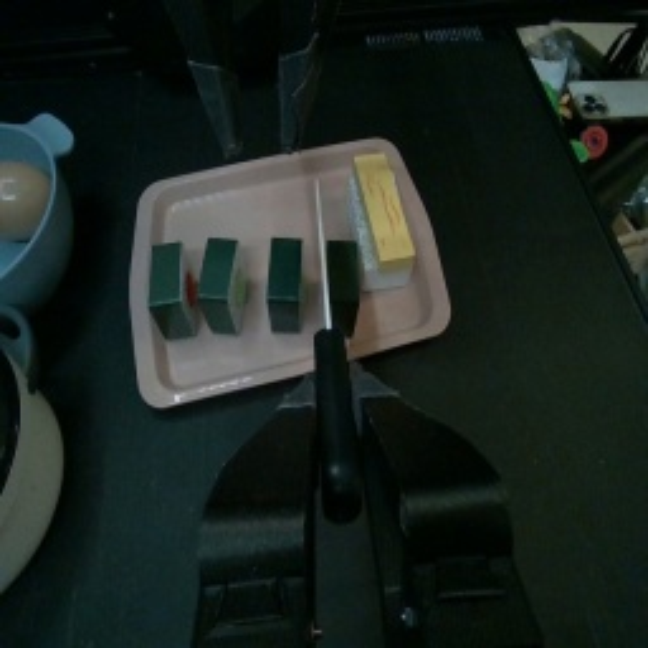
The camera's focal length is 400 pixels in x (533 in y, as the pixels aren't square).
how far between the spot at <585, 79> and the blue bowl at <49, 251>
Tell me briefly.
Looks like 66.5 centimetres.
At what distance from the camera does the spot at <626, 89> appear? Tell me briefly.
About 49.8 centimetres from the camera.
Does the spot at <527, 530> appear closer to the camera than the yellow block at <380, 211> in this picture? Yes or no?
yes
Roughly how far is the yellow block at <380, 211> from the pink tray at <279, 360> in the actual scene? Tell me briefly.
Somewhere around 11.7 centimetres.
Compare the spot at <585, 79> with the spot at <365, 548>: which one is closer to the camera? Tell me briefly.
The spot at <365, 548> is closer to the camera.
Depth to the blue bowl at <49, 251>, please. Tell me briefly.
The blue bowl at <49, 251> sits about 26.2 centimetres away.
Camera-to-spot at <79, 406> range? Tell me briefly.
Approximately 26.9 centimetres.
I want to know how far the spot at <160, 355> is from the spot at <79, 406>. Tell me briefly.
My estimate is 5.9 centimetres.
